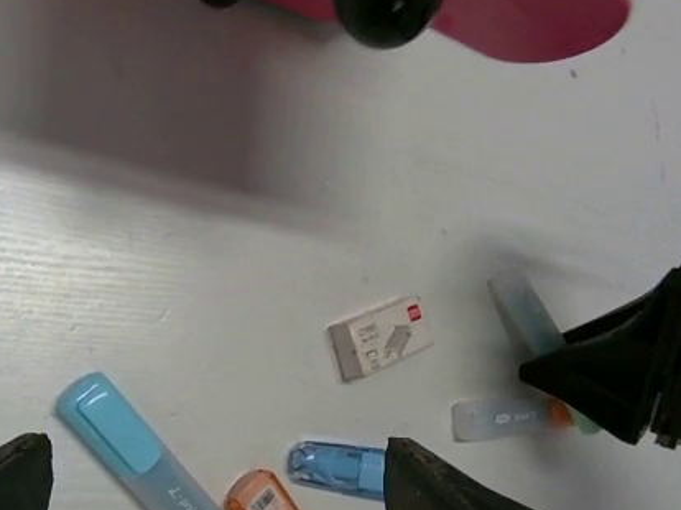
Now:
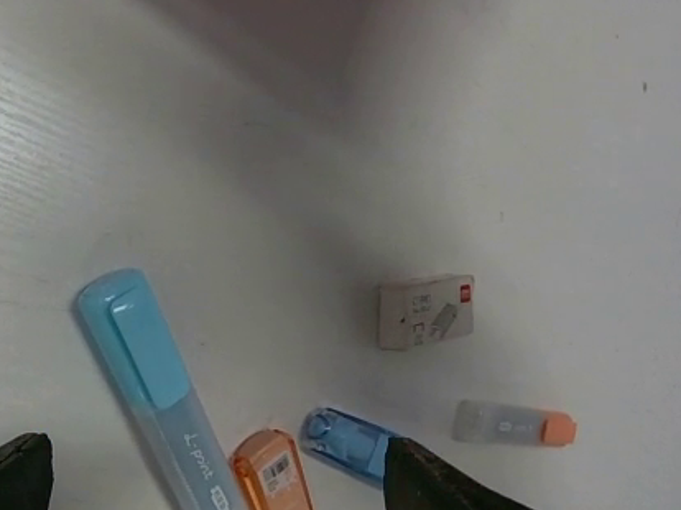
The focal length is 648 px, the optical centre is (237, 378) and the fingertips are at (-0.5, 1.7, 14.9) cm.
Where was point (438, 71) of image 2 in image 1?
[340, 139]
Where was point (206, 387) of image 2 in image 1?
[185, 447]
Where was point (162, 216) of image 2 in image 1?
[114, 325]
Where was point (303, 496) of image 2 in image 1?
out of view
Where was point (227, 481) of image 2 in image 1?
out of view
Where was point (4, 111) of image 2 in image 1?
out of view
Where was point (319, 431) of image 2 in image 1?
[301, 463]
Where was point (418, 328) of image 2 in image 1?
[371, 354]
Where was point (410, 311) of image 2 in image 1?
[359, 342]
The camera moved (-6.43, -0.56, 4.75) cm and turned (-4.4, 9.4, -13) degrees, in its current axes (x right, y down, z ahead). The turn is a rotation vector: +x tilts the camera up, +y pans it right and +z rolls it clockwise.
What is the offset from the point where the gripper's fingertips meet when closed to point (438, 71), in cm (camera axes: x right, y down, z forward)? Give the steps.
Same point in image 1: (340, 139)
Lens distortion: small
With the camera's turn undone = (340, 139) rotated by (4.4, -9.4, 13) degrees = (292, 104)
Shift in x = 292 - 438 = -146 px
Pixels from centre = 292 - 237 = 55 px
Depth = (focal length * move right - pixels from centre * move ahead) / shift = (648 * (-6.43) - 55 * 4.75) / (-146) = (-4166.64 - 261.25) / (-146) = -4427.89 / (-146) = 30.3 cm
Right of the camera ≈ 9.5 cm
Down from the camera ≈ -14.5 cm
Offset = (right, down, depth) - fingertips = (9.5, -14.5, 30.3) - (-0.5, 1.7, 14.9) = (10.0, -16.2, 15.4) cm
Between the fingers? no
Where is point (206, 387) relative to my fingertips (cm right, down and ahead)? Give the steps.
Same point in image 1: (185, 447)
Lens distortion: small
With the camera's turn undone = (185, 447) rotated by (4.4, -9.4, 13) degrees = (68, 373)
Shift in x = 68 - 206 = -138 px
Pixels from centre = 68 - 237 = -169 px
Depth = (focal length * move right - pixels from centre * move ahead) / shift = (648 * (-6.43) - (-169) * 4.75) / (-138) = (-4166.64 - (-802.75)) / (-138) = -3363.89 / (-138) = 24.4 cm
Right of the camera = (x - centre x) * depth / focal length = (206 - 237) * 24.4 / 648 = -1.2 cm
Down from the camera = (y - centre y) * depth / focal length = (387 - 378) * 24.4 / 648 = 0.3 cm
Offset = (right, down, depth) - fingertips = (-1.2, 0.3, 24.4) - (-0.5, 1.7, 14.9) = (-0.7, -1.4, 9.5) cm
Between the fingers? no
